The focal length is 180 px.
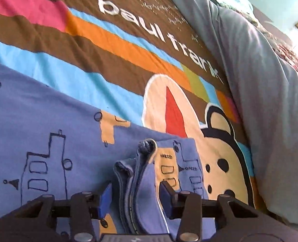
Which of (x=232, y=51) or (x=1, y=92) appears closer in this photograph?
(x=1, y=92)

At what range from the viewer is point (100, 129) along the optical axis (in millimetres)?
177

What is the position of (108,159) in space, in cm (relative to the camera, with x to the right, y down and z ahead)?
(-3.9, 3.6, 16.7)

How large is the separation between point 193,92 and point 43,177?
31.5 centimetres

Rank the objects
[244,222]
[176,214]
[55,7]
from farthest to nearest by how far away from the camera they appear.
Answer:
[55,7] → [176,214] → [244,222]

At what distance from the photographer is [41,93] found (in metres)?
0.15

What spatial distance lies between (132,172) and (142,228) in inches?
1.94

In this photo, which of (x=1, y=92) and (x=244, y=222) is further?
(x=1, y=92)

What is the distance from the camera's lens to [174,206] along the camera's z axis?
0.09 m

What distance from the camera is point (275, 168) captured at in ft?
1.09

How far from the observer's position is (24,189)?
0.326ft

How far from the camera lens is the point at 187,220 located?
67 millimetres

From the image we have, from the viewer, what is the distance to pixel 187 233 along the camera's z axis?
58mm

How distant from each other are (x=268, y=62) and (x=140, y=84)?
393 millimetres

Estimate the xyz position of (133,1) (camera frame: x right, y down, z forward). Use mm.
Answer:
(-37, -350, 443)

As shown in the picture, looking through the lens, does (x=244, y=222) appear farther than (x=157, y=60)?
No

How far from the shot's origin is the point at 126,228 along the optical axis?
5.10 inches

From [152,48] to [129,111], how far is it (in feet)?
0.63

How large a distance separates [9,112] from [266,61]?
561 millimetres

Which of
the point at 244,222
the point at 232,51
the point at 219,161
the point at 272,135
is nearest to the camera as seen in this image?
the point at 244,222

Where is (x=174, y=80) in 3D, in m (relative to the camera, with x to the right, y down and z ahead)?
(0.050, -0.078, 0.337)

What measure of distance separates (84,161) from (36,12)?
23.9 centimetres

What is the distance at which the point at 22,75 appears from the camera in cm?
13.9
